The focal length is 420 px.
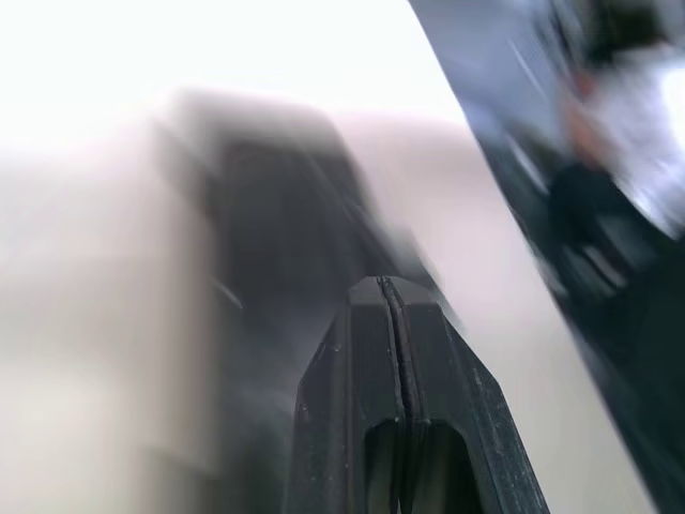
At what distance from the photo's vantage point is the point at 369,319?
7.2 centimetres

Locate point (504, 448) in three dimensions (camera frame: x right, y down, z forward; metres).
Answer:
(0.022, 0.025, 0.056)

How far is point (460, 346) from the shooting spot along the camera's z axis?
69mm

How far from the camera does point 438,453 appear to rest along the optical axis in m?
0.06

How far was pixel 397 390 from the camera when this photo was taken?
6.1 cm

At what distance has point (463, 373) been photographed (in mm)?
64

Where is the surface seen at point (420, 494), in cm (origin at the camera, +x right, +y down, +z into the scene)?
(1.2, 3.5, 6.2)

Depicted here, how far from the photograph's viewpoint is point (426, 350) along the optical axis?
0.218ft

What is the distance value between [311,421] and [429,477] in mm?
19

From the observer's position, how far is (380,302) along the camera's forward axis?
0.08 metres

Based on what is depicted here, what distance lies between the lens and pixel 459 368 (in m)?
0.07

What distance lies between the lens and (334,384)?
0.06 m

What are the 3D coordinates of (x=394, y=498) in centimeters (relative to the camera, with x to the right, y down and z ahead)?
(0.8, 3.6, 6.3)
